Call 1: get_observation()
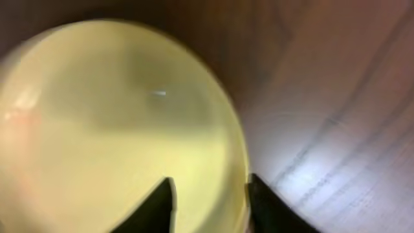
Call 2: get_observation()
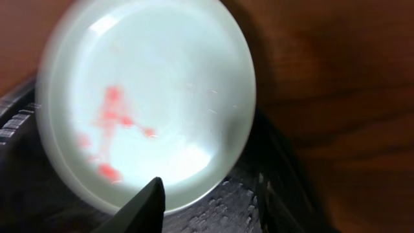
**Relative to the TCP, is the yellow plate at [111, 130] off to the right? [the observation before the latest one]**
No.

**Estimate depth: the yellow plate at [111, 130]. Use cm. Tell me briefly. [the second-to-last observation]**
Roughly 15 cm from the viewpoint.

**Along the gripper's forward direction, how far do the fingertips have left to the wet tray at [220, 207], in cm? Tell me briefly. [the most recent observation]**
Close to 4 cm.

